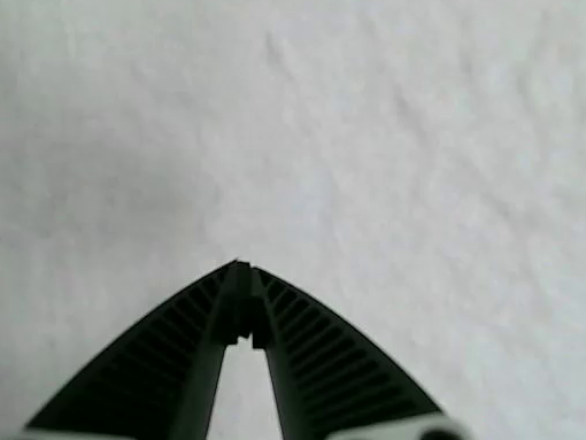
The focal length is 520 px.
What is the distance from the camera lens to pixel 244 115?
14.9 cm

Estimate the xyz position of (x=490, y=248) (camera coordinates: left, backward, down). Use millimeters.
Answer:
(-58, -155, 8)

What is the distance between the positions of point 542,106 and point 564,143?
0.012 metres

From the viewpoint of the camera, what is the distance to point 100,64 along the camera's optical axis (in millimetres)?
148

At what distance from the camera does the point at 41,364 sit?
0.168m

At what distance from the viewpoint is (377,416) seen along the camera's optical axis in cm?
8.4

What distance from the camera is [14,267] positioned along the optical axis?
161mm

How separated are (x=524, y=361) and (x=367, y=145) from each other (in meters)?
0.082

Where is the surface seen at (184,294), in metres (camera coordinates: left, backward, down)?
(0.024, -0.114, 0.016)

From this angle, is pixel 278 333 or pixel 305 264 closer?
pixel 278 333

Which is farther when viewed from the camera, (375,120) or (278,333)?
(375,120)

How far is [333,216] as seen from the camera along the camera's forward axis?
0.507ft

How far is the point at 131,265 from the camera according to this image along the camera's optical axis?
0.160 m

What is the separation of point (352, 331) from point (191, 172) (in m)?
0.074

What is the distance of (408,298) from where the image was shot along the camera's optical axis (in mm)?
159

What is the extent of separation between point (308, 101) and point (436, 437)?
96 millimetres

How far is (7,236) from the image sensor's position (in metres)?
0.160

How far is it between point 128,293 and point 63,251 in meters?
0.024

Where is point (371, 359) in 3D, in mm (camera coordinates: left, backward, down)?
(-14, -97, 25)

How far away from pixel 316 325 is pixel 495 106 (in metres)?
0.084

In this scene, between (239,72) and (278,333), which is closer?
(278,333)
